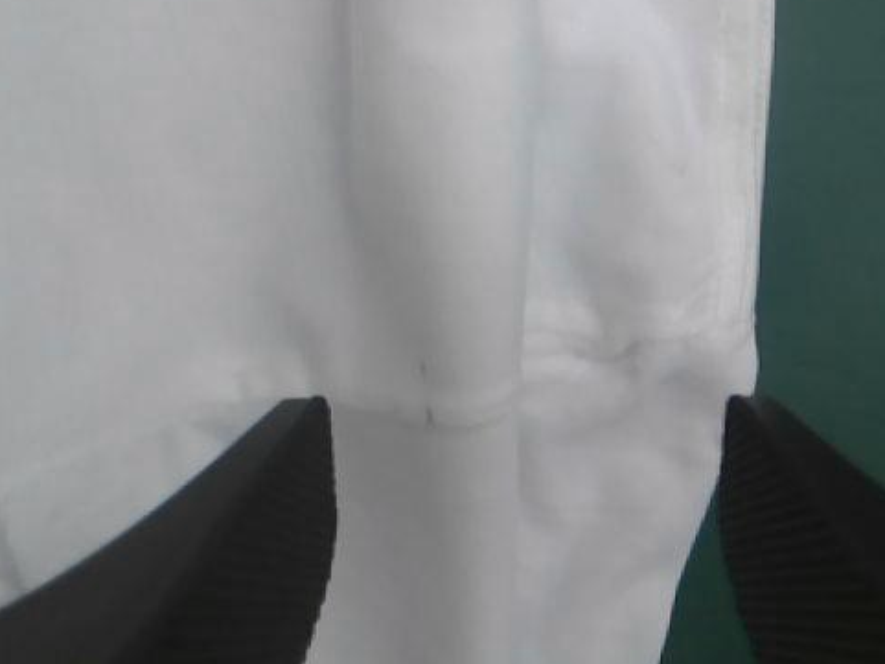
forward gap from fingertips along the tool axis to the white cloth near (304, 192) - 2.9 in
the white cloth vert. offset from the gripper's centerline, wrist cam - 0.5 in up
the white cloth lateral offset relative to the gripper - 1.7 in to the left
